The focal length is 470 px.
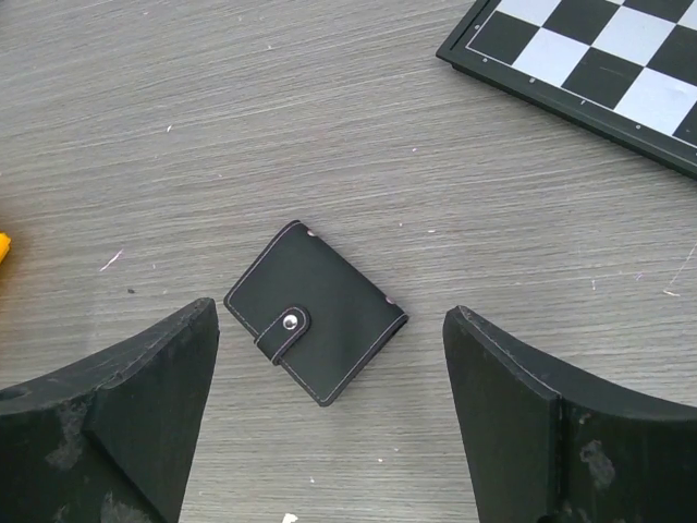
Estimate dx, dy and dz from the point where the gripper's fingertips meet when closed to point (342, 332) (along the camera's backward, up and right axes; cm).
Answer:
(-14.7, -2.7, 0.2)

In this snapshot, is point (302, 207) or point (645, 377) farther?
point (302, 207)

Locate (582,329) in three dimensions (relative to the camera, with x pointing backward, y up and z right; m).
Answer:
(-0.280, -0.040, 0.138)

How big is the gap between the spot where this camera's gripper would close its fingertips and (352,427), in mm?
170

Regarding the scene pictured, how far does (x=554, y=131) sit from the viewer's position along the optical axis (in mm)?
320

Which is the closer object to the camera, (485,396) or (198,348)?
(485,396)

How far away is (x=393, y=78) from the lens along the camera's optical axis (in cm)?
36.4

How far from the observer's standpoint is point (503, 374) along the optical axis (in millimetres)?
96

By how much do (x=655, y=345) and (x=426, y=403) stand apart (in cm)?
13.4

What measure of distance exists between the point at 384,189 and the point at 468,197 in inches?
2.31

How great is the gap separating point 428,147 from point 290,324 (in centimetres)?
15.9

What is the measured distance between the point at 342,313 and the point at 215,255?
0.119 metres

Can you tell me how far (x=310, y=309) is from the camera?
0.306 meters

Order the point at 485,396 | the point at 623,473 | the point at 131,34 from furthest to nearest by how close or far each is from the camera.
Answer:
the point at 131,34 > the point at 485,396 > the point at 623,473

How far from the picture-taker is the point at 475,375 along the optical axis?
0.379ft

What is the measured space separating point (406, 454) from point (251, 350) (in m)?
0.124

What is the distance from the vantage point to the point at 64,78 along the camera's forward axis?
45.9cm

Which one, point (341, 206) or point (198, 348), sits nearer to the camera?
point (198, 348)

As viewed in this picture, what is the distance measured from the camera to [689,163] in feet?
0.898

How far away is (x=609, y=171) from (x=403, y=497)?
24.0cm

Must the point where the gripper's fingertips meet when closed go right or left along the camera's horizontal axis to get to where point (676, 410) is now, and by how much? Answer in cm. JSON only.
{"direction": "right", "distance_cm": 5.6}

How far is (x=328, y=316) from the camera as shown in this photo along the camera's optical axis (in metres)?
0.302

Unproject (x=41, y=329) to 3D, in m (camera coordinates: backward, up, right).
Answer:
(-0.375, -0.056, -0.250)

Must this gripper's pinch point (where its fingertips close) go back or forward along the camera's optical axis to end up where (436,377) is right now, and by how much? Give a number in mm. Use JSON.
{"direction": "forward", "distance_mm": 142}

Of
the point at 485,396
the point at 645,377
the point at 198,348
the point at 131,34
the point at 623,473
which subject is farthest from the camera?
the point at 131,34

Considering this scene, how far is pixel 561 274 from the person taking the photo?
0.292 metres

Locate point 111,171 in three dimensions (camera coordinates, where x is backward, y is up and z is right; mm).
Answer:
(-408, 79, -208)
